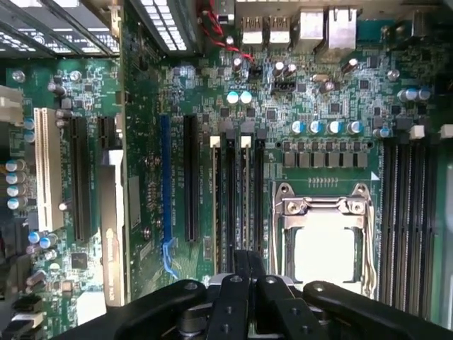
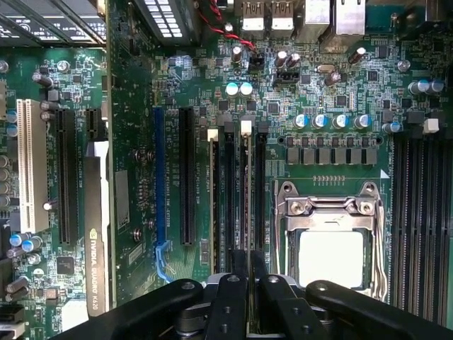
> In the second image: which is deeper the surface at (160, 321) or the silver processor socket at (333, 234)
the silver processor socket at (333, 234)
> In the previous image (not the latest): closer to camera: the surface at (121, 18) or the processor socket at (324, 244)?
the surface at (121, 18)
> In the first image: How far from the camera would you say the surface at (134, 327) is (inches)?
~3.2 inches
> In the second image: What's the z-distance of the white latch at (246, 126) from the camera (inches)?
~6.7 inches
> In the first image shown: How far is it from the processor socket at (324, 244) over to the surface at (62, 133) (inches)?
~8.1 inches
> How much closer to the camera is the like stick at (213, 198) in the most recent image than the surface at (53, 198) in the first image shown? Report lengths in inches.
1.0 inches
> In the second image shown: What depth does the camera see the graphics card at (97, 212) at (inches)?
~4.8 inches
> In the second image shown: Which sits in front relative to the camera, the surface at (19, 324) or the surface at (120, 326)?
the surface at (120, 326)
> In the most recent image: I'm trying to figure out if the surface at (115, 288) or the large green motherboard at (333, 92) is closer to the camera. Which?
the surface at (115, 288)
